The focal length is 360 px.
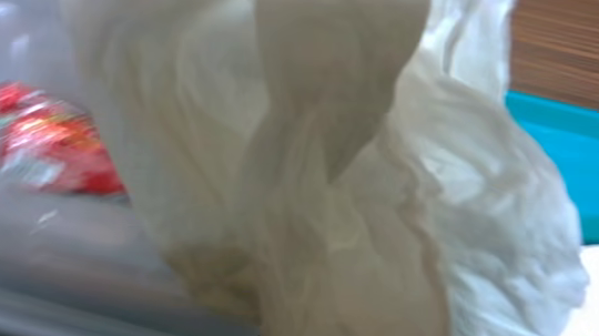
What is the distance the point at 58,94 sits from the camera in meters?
0.271

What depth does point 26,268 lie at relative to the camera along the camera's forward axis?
260 millimetres

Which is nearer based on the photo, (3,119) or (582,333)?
(582,333)

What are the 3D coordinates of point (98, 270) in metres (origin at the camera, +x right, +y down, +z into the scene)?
(-0.142, 0.072, 0.258)

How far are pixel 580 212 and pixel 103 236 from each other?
34.0 cm

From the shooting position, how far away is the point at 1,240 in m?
0.262

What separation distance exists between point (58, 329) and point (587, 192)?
388mm

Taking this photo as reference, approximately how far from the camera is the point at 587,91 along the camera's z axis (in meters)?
0.254

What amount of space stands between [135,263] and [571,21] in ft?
1.195

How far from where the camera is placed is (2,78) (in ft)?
0.904

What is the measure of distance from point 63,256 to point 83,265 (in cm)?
1.6

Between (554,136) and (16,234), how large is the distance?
39.2cm

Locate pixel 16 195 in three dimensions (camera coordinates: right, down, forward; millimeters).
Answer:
(-203, 20, 265)

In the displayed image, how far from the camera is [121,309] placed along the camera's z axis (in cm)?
25.5

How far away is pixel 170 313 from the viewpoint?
0.253 metres

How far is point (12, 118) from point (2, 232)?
0.270 feet

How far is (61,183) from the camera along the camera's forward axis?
0.261 m

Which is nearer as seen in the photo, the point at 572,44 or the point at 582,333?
the point at 582,333

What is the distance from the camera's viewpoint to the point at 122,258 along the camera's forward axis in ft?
0.844

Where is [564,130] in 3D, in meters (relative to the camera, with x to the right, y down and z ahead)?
(0.191, -0.027, 0.250)
